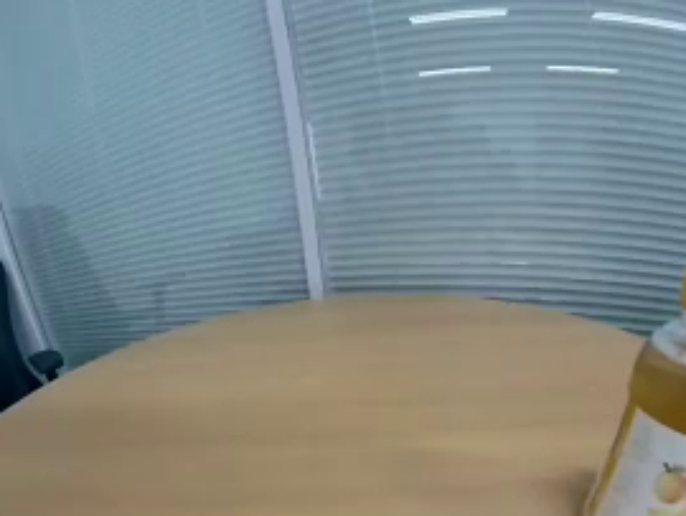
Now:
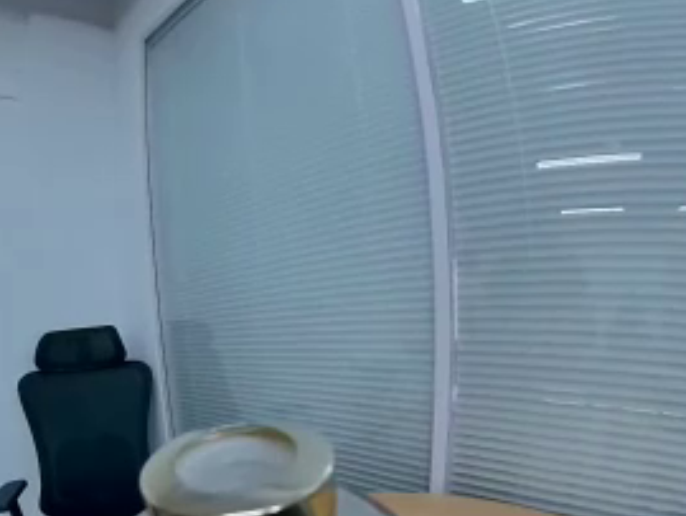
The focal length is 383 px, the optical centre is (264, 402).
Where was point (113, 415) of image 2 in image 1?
out of view
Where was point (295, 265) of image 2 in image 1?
[132, 100]
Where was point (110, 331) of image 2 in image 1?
out of view
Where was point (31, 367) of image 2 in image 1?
out of view
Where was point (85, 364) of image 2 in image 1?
out of view
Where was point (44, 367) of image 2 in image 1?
out of view
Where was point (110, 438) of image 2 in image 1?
out of view
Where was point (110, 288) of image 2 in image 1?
out of view
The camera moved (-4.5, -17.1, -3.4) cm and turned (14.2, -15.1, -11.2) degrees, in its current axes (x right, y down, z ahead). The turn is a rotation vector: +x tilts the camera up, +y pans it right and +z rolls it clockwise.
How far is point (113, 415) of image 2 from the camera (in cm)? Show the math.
Same point in image 1: out of view, so can't triangulate
Depth by eye ~ 140.8 cm
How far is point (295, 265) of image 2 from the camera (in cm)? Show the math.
Same point in image 1: (132, 100)
Lens distortion: too large to triangulate
Depth by eye ~ 97.0 cm
